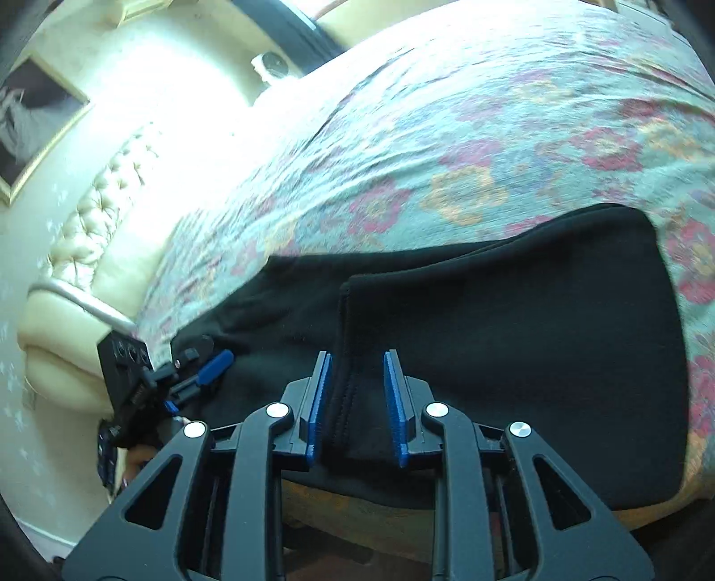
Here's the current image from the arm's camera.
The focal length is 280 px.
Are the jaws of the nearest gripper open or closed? Open
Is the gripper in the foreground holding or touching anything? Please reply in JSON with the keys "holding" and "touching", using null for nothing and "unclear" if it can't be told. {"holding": null, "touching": "unclear"}
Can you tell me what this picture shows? A gripper with two blue-tipped fingers is in front of a dark piece of clothing on a bed with a floral cover, with another gripper at the left and a tufted cream headboard behind it.
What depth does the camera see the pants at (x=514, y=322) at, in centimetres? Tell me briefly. Somewhere near 14.3 centimetres.
